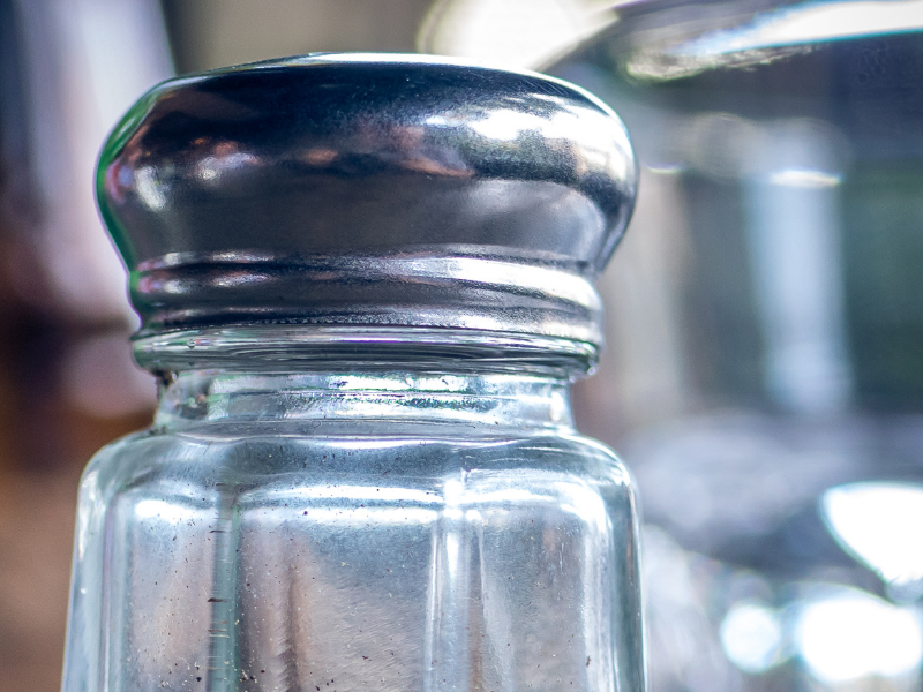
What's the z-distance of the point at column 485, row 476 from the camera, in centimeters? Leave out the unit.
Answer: 16.0
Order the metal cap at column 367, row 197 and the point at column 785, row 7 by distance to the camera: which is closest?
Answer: metal cap at column 367, row 197
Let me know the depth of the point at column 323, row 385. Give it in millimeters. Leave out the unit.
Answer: 167
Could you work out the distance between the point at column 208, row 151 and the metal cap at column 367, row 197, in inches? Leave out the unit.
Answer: 0.5
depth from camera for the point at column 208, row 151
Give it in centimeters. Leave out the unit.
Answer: 15.3
